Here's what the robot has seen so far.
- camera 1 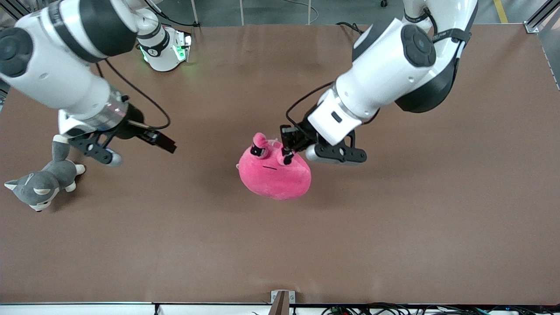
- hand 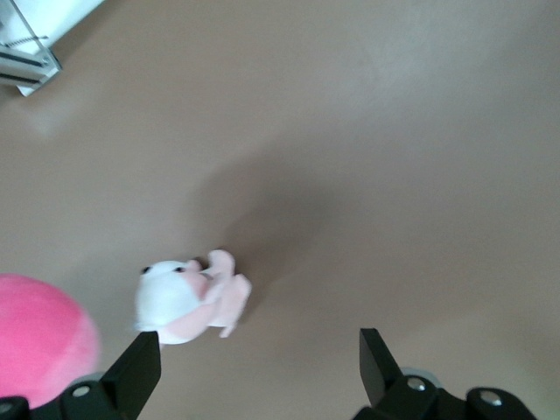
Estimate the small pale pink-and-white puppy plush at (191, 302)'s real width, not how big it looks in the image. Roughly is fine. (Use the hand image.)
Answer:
The small pale pink-and-white puppy plush at (191, 302): about 9 cm.
